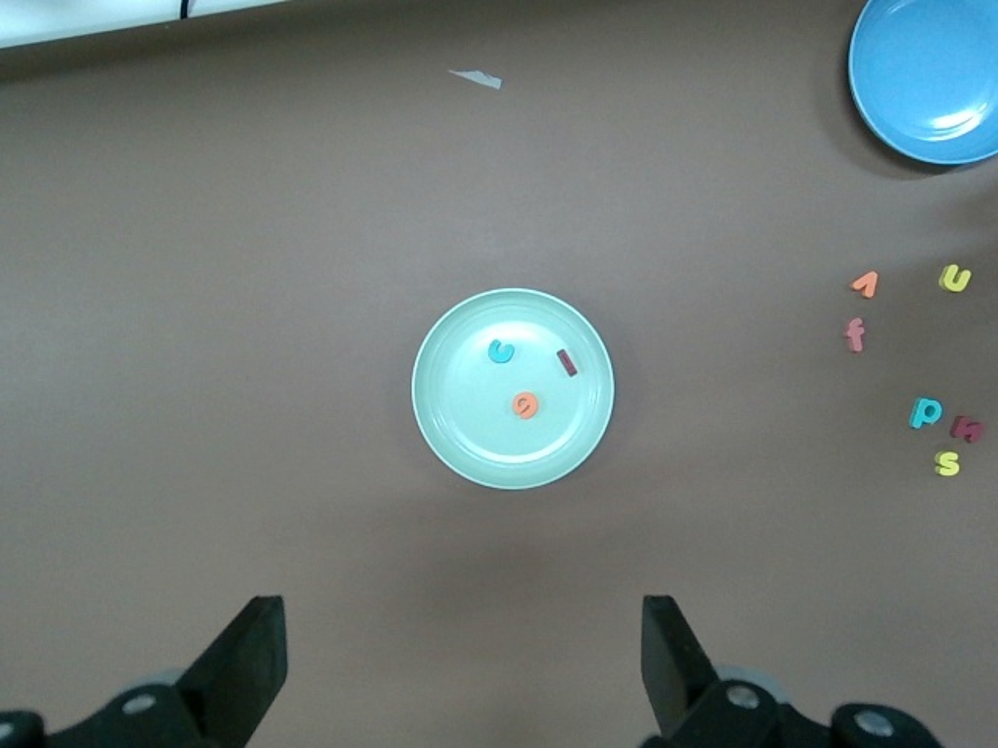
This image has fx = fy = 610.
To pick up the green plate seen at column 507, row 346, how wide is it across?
0.198 m
